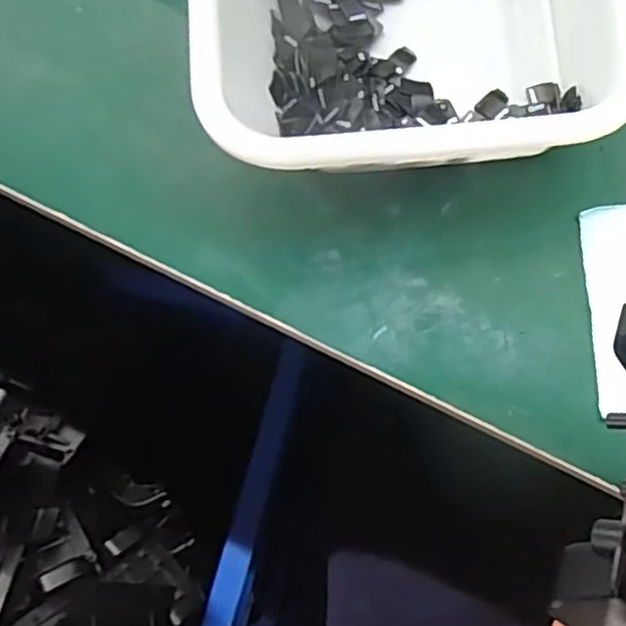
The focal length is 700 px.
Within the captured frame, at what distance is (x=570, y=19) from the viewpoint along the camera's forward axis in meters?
0.331

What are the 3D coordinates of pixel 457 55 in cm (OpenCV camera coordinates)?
(7.6, -13.1, 34.5)

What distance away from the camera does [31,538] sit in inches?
21.70

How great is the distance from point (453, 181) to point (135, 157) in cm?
15.3

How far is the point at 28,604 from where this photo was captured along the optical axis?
1.746 feet

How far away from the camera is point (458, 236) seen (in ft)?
1.048

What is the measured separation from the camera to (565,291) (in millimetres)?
301

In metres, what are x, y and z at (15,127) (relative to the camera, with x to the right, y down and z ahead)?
(-0.132, -0.089, 0.378)

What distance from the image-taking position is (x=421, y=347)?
31.0cm

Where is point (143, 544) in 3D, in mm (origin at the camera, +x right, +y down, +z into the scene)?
(-118, 177, 590)

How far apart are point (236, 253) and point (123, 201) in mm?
61

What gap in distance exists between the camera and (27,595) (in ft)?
1.751

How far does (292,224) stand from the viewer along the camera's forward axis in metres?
0.339

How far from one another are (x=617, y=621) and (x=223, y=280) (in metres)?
0.234

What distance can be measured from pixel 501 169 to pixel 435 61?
0.069 meters

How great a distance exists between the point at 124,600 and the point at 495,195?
377mm

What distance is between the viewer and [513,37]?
0.341 metres
